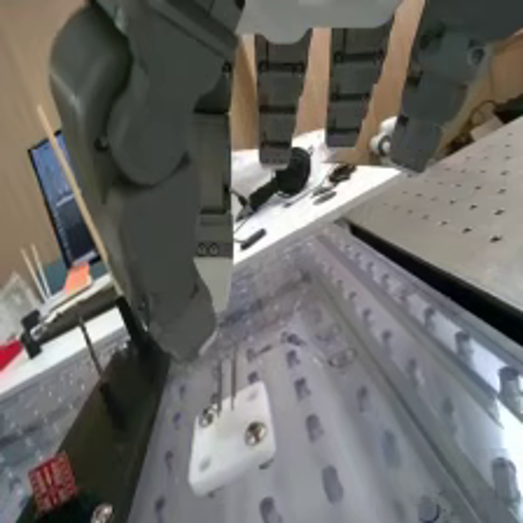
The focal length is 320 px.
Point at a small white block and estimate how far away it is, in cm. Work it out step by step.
Pixel: (222, 454)
Edges: (190, 460), (272, 416)
Apparent size = √((272 − 190)² + (460 − 416)²) = 93 px
Physical size ≈ 4.1 cm
Depth = focal length × physical size / apparent size = 320 × 4.1 / 93 = 14.1 cm
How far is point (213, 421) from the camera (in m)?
0.163
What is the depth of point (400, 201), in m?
0.329
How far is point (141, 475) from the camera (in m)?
0.165
